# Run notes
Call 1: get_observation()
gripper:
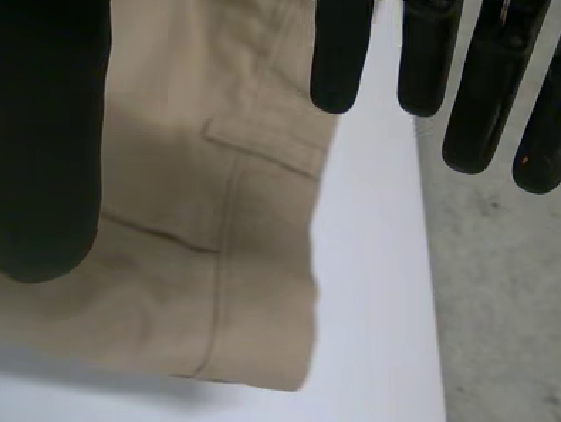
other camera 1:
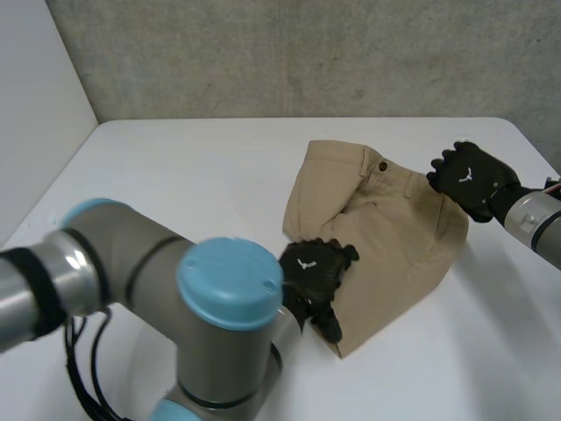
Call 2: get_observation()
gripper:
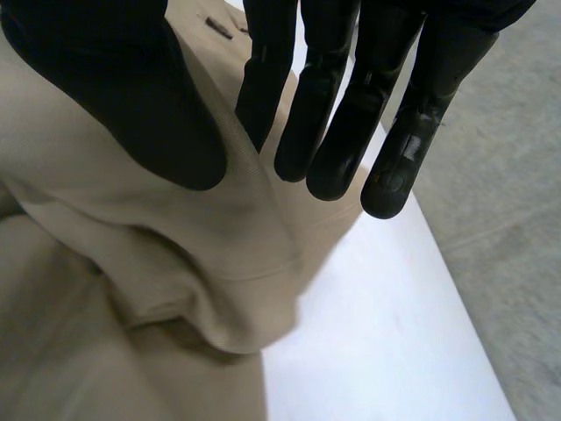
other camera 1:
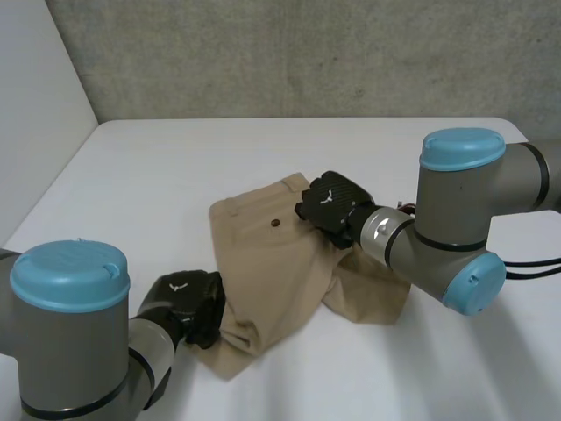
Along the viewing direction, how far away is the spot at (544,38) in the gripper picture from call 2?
Around 0.545 m.
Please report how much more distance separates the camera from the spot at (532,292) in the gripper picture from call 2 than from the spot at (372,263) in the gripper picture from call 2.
Around 0.101 m.
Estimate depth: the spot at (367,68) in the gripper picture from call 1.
Around 0.543 m.
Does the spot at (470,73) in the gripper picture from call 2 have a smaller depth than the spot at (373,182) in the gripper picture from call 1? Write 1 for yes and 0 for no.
0
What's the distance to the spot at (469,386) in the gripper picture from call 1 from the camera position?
Around 0.547 m.
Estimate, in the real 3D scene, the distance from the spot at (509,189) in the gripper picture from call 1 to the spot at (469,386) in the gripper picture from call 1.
Around 0.207 m.
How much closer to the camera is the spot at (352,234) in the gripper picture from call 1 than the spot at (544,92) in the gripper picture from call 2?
0.079 m.
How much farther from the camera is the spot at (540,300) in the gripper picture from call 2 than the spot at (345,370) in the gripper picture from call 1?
0.078 m.
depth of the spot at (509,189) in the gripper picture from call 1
Around 0.565 m.
